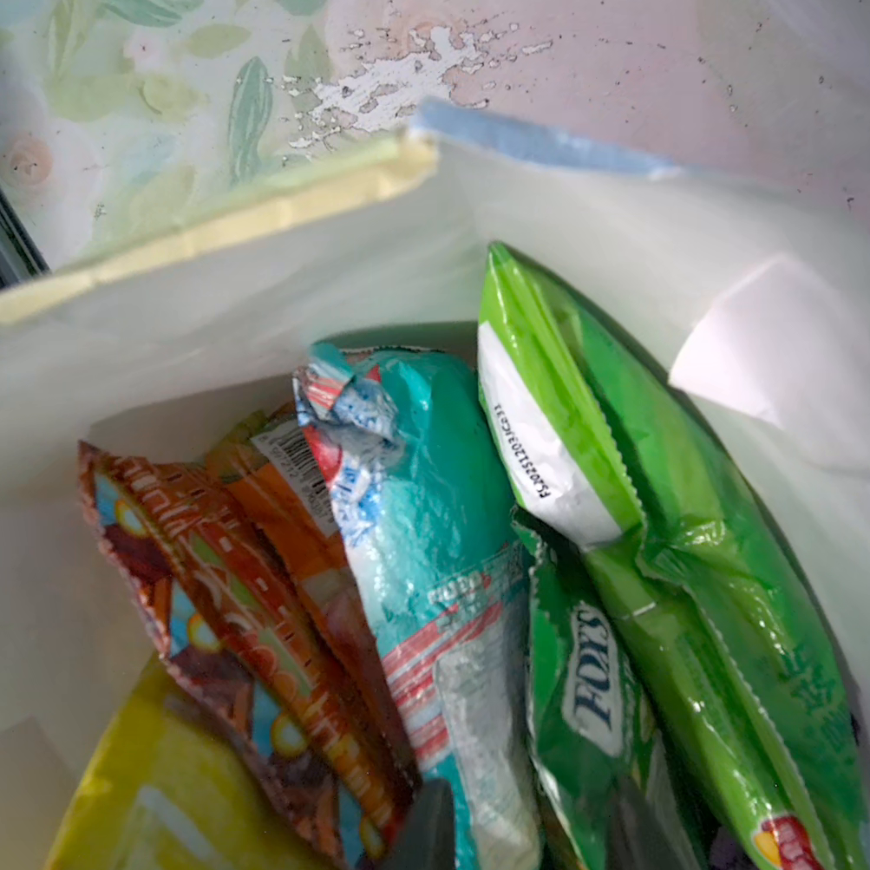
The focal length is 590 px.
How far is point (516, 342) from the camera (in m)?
0.130
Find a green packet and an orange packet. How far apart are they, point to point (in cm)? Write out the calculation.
Green packet: at (619, 468), depth ≈ 13.5 cm
Orange packet: at (272, 494), depth ≈ 16.1 cm
Difference across the image ≈ 9.1 cm
Depth difference = 16.1 - 13.5 = 2.6 cm
Distance = √(difference across the image² + depth difference²) = √(9.1² + 2.6²) = 9.5 cm
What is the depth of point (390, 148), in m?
0.068
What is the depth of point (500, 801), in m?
0.129
